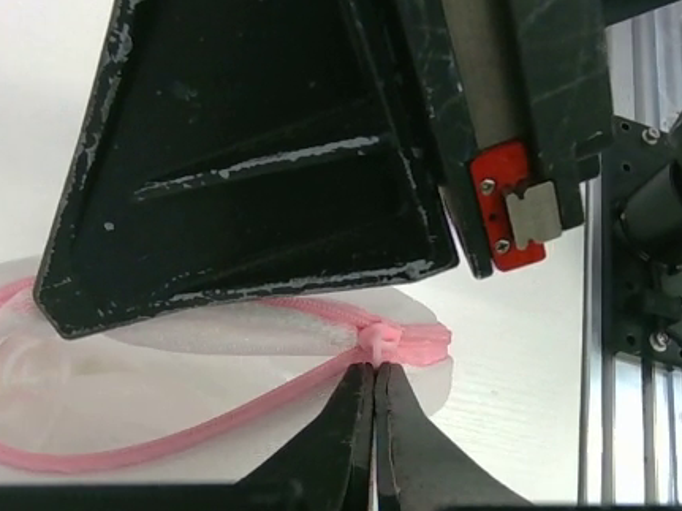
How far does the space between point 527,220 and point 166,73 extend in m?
0.06

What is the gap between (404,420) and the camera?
4.04 inches

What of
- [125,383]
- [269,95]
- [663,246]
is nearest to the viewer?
[269,95]

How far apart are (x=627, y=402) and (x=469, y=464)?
34.1 cm

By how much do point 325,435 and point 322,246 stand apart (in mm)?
35

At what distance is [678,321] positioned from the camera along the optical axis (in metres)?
0.40

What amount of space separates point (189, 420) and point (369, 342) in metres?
0.19

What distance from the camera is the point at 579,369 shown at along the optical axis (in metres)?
0.38

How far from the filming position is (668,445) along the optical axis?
1.210ft

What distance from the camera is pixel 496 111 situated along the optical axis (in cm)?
8.3

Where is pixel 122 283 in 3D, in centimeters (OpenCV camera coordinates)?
(-4.3, 0.6, 12.3)

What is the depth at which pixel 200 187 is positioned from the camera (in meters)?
0.11

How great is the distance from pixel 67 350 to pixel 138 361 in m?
0.03

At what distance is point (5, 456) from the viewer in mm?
280

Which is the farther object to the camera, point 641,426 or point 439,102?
point 641,426

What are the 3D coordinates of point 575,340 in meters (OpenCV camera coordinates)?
(0.151, 0.055, 0.389)

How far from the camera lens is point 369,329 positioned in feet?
0.51

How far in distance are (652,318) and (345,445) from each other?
370mm

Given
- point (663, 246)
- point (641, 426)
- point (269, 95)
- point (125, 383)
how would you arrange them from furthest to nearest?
1. point (663, 246)
2. point (641, 426)
3. point (125, 383)
4. point (269, 95)

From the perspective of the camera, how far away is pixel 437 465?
83 millimetres

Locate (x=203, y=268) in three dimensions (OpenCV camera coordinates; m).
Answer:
(-0.026, 0.003, 0.119)

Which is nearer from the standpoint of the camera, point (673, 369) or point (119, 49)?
point (119, 49)

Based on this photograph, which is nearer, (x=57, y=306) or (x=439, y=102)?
(x=439, y=102)
